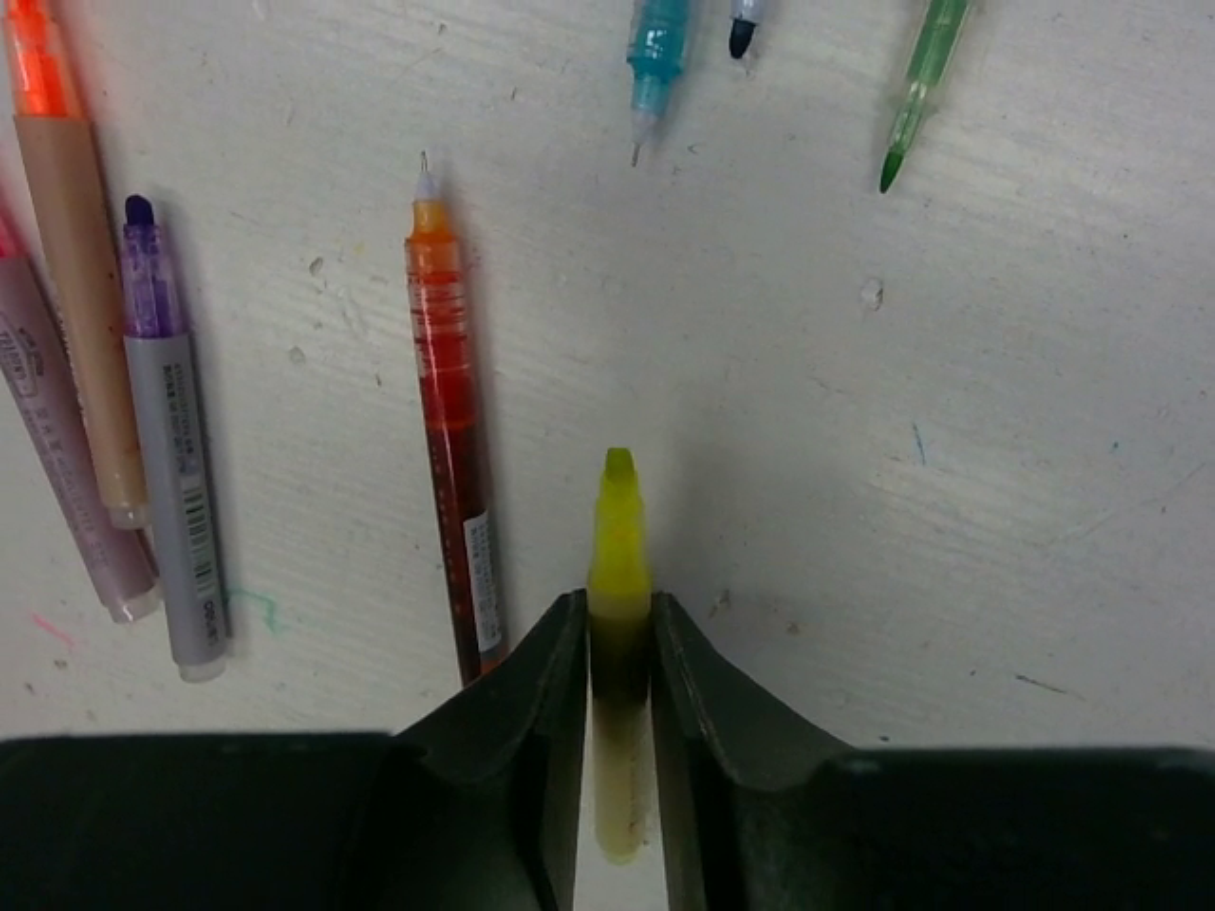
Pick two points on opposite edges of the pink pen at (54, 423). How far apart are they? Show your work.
Physical size ≈ 1.0 cm
Edges: (29, 434), (78, 414)
Apparent size = √((78 − 29)² + (434 − 414)²) = 53 px
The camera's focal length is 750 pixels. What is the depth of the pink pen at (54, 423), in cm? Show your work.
Distance = focal length × physical size / apparent size = 750 × 1.0 / 53 = 14.2 cm
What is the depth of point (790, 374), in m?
0.130
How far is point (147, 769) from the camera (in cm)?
3.6
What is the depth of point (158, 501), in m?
0.153
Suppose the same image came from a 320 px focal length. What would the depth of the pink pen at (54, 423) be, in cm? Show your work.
Distance = focal length × physical size / apparent size = 320 × 1.0 / 53 = 6.0 cm
